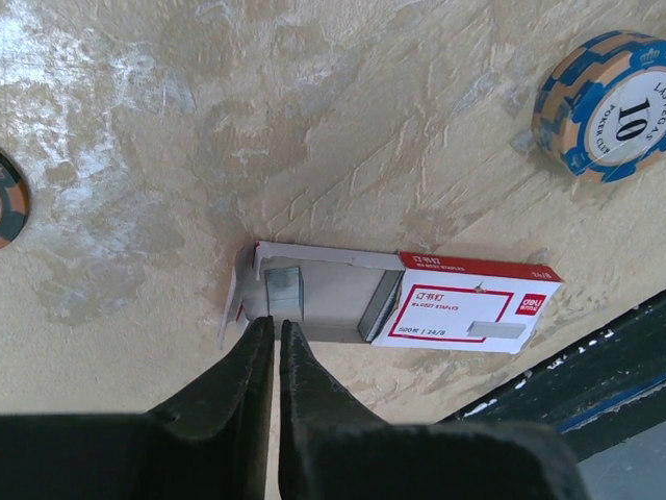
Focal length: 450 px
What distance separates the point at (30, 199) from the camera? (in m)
0.12 m
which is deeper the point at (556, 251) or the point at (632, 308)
the point at (632, 308)
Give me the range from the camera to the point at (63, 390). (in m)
0.17 m
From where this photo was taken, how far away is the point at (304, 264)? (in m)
0.15 m
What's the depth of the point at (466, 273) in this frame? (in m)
0.16 m
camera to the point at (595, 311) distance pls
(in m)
0.21 m
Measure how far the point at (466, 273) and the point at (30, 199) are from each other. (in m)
0.14 m
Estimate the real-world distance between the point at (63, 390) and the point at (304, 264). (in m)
0.11 m
